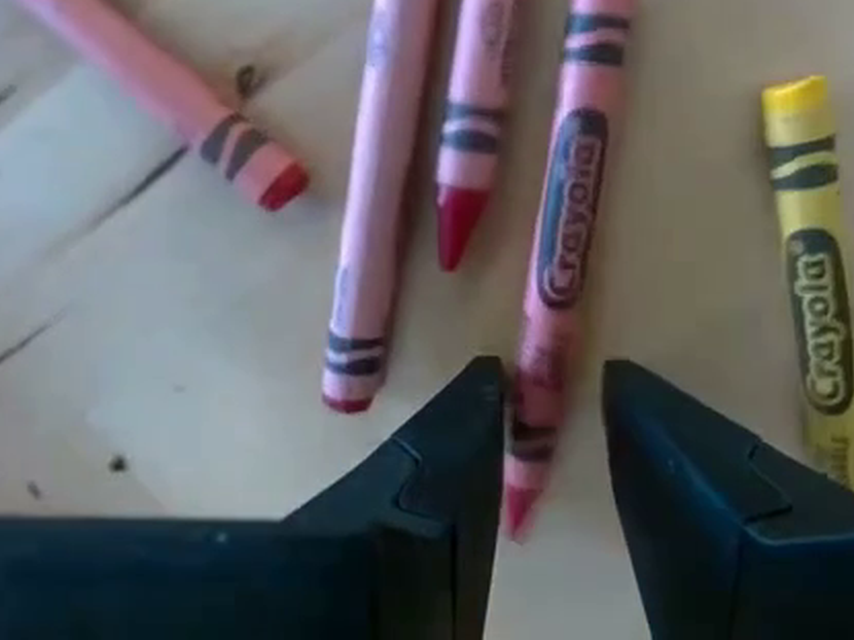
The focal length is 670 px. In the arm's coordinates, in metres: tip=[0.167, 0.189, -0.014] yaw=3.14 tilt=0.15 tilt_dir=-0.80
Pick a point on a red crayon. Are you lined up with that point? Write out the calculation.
Red crayon: pixel (562, 252)
Going straight down, the gripper lands at: (563, 391)
Error right in the picture ≈ -0.001 m
Error up in the picture ≈ 0.024 m
Picture right, in the arm's axes = (cos(yaw), sin(yaw)) = (cos(3.14), sin(3.14)) = (-1.000, 0.002)
Picture up, in the arm's axes = (-sin(yaw), cos(yaw)) = (-0.002, -1.000)
Move = error right * picture right + error up * picture up = -0.001 * (-1.000, 0.002) + 0.024 * (-0.002, -1.000) = (0.001, -0.024) m
Target = tip + move = (0.167, 0.189) + (0.001, -0.024) = (0.168, 0.165) m
Distance to move = sqrt(0.001^2 + (-0.024)^2) = 0.024 m
Lined up (within 0.02 m)? 0.024 >= 0.02, so no
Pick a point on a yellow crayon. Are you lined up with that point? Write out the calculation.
Yellow crayon: pixel (817, 291)
Going straight down, the gripper lands at: (563, 391)
Error right in the picture ≈ 0.037 m
Error up in the picture ≈ 0.019 m
Picture right, in the arm's axes = (cos(yaw), sin(yaw)) = (cos(3.14), sin(3.14)) = (-1.000, 0.002)
Picture up, in the arm's axes = (-sin(yaw), cos(yaw)) = (-0.002, -1.000)
Move = error right * picture right + error up * picture up = 0.037 * (-1.000, 0.002) + 0.019 * (-0.002, -1.000) = (-0.037, -0.019) m
Target = tip + move = (0.167, 0.189) + (-0.037, -0.019) = (0.130, 0.170) m
Distance to move = sqrt((-0.037)^2 + (-0.019)^2) = 0.042 m
Lined up (within 0.02 m)? 0.042 >= 0.02, so no
